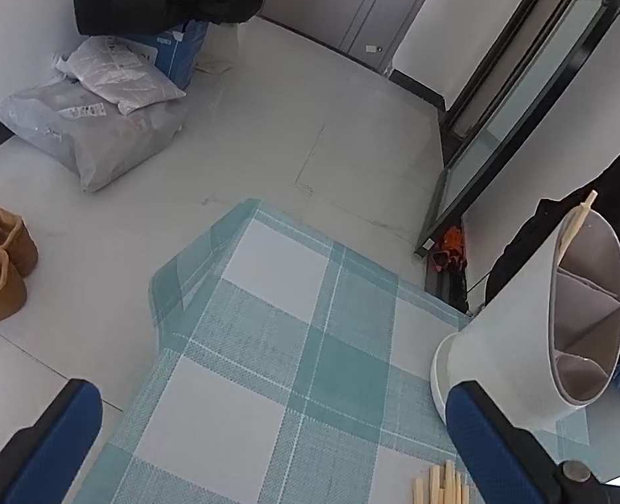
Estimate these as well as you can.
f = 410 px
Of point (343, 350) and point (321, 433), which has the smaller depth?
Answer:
point (321, 433)
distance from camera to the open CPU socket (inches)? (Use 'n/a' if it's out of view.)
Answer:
n/a
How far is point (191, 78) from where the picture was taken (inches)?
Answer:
around 48.5 inches
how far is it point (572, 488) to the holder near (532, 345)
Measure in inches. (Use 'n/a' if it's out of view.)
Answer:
around 7.3 inches
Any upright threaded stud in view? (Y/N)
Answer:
N
